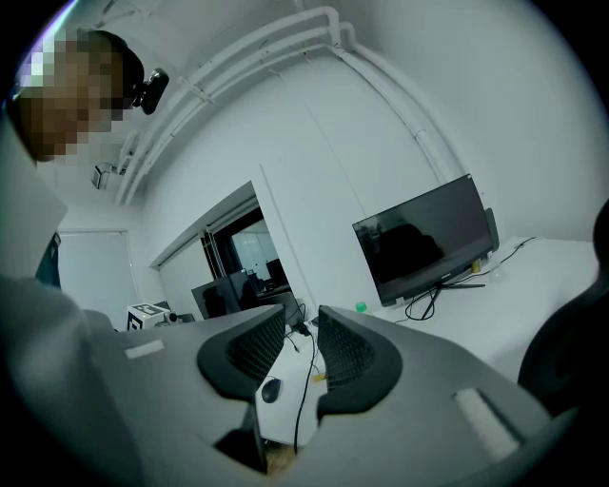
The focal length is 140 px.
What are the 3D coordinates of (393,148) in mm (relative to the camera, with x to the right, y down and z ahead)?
(524, -538, 691)

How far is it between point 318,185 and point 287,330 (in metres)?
0.889

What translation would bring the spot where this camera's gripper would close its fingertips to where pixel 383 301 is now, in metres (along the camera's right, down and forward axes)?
(0.339, 0.211, 0.436)

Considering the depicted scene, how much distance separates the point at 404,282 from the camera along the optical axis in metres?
0.510

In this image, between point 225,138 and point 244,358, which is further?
point 225,138

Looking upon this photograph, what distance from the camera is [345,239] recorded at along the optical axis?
0.780 meters

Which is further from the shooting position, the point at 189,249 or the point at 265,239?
the point at 189,249

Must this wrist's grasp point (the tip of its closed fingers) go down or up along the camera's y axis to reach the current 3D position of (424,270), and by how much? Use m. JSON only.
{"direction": "down", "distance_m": 0.075}

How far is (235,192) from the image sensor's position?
966 millimetres

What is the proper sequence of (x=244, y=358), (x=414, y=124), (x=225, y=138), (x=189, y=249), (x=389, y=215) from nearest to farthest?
(x=244, y=358) < (x=389, y=215) < (x=414, y=124) < (x=225, y=138) < (x=189, y=249)

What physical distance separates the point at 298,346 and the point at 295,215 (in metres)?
0.717

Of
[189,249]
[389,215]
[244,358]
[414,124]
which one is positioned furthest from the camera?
[189,249]

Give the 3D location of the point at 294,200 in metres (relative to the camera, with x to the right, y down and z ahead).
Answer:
(-0.065, -0.237, 0.850)

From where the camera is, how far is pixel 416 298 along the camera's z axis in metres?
0.575

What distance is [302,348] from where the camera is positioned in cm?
59.0

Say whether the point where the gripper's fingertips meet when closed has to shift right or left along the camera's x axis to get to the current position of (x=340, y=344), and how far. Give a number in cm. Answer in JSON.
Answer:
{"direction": "right", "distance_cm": 3.0}

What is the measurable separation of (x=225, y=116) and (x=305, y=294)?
1.700 metres

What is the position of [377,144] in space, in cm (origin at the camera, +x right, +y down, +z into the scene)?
(43.2, -57.2, 71.6)

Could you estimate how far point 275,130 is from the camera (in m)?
0.878

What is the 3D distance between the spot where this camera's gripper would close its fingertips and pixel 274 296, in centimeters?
75.5

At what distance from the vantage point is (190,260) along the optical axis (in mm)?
1320

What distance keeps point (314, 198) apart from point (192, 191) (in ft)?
3.754

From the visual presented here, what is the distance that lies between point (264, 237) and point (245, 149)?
69.9 cm

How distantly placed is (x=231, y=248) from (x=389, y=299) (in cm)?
127.5

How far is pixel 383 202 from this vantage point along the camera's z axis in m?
0.725

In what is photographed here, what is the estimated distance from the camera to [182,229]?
113.7 cm
